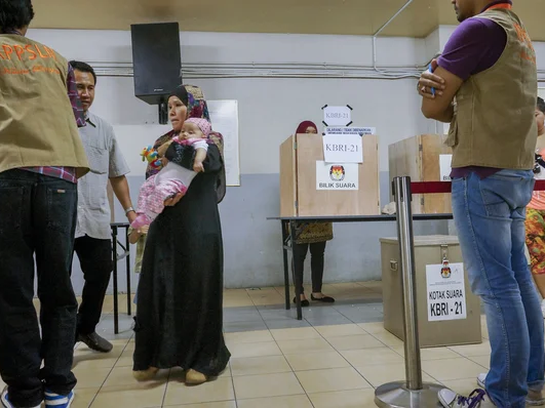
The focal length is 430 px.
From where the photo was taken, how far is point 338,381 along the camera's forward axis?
1864mm

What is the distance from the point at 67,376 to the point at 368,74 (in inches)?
175

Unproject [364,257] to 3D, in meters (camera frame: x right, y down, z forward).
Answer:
(1.04, 0.61, 4.84)

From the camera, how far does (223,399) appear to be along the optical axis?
171 centimetres

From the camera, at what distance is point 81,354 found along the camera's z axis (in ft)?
7.84

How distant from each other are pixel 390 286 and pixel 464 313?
1.39 feet

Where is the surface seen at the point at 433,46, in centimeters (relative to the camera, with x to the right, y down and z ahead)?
(183, -179, 489)

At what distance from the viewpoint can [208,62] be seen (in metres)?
4.69

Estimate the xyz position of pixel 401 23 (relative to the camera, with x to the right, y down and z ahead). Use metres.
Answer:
(1.40, -1.97, 4.66)

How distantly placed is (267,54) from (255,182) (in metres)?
1.44

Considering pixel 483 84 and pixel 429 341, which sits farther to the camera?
pixel 429 341

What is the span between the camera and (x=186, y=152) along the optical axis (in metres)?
1.86

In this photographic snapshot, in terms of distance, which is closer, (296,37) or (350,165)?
(350,165)

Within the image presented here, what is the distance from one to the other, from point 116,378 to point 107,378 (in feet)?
0.15

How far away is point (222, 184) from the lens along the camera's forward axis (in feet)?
6.69

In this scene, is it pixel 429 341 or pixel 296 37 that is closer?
pixel 429 341

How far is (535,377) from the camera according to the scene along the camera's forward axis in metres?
1.50

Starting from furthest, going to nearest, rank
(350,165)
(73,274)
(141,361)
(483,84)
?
(73,274) > (350,165) > (141,361) > (483,84)

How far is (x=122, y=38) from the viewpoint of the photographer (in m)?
4.58

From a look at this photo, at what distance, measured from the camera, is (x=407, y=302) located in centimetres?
156

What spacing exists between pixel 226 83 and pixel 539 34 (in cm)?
372

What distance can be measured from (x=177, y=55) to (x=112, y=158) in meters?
2.11

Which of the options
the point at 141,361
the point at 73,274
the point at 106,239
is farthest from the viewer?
the point at 73,274
